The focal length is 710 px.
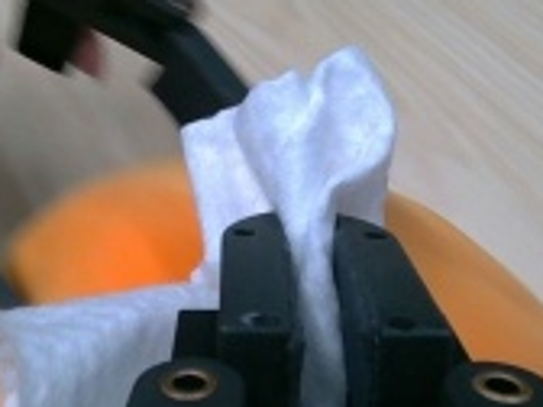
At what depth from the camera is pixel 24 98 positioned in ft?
0.981

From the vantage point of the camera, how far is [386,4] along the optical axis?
0.338 m

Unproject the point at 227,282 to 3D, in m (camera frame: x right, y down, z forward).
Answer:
(-0.005, 0.010, 0.084)

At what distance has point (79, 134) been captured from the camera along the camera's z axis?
28.4cm

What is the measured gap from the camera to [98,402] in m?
0.099

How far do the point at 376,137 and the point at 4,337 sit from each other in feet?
0.244

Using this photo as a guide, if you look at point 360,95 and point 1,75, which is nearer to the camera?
point 360,95

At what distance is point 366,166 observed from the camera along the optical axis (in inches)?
4.99

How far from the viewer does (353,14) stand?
334 millimetres

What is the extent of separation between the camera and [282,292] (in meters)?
0.082

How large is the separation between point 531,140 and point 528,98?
2.5 centimetres

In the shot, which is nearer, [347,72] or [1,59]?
[347,72]

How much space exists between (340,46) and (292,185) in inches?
8.31

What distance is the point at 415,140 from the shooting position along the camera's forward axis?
0.277 metres

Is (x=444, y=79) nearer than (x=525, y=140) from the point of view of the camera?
No

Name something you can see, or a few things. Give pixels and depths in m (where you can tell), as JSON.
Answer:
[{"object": "crumpled white tissue", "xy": [298, 137], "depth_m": 0.130}, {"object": "fruit", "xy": [499, 318]}]

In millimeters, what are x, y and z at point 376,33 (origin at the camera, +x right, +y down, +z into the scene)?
(47, -77, 323)

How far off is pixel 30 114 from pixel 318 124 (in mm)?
194
